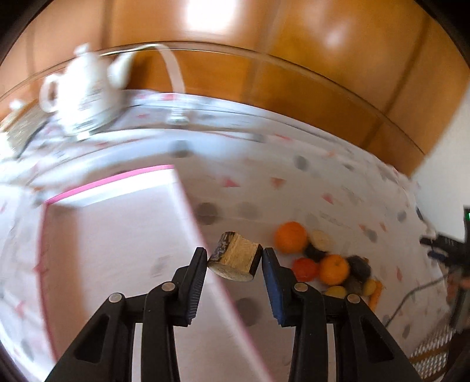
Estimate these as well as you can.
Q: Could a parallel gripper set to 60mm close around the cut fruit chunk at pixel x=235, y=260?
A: yes
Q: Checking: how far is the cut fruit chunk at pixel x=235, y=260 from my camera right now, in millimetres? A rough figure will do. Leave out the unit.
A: 106
